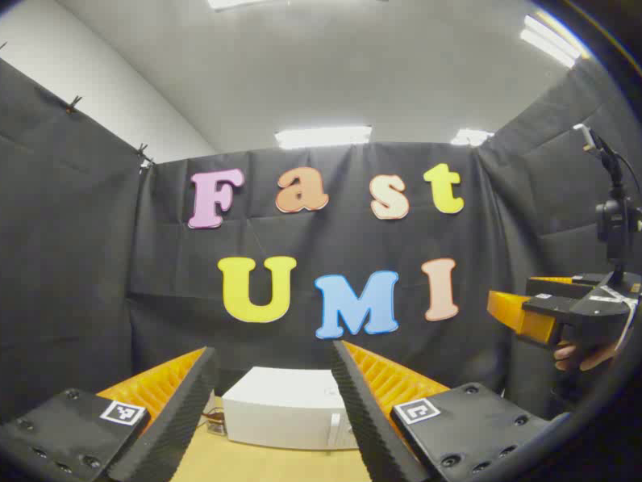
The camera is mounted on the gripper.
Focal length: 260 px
Between pixel 355,132 and pixel 418,307, the one closer to the camera is pixel 418,307.
The camera is separated from pixel 414,326 by 1.07 meters.
From pixel 131,218 to pixel 458,175 it is 1.83 meters.
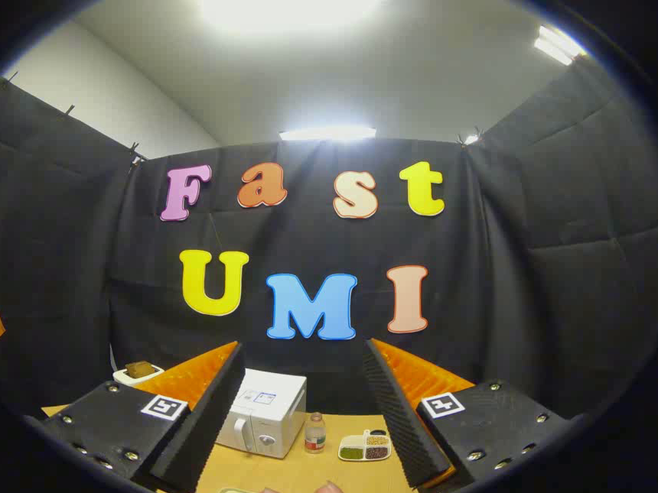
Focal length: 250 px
Between pixel 371,415 and pixel 185,207, the one closer to the camera is pixel 371,415.
The camera is separated from pixel 200,219 by 0.95 meters.
From pixel 219,153 to pixel 185,207 it is 0.37 meters.
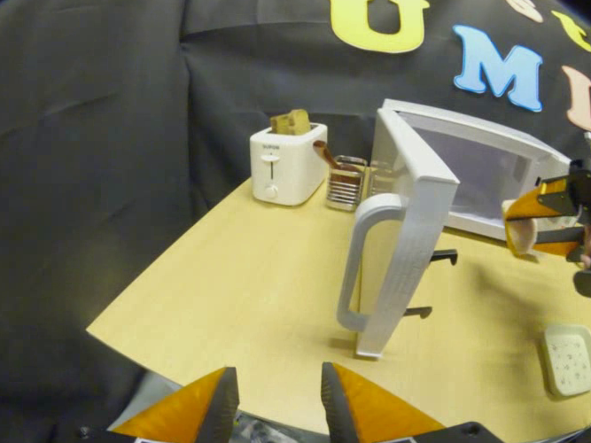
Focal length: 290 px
Between pixel 73,207 and pixel 294,57, the one closer to the camera is pixel 73,207.
The camera is separated from pixel 152,414 by 0.08 meters.
From pixel 103,82 to pixel 448,431 it is 0.87 meters.
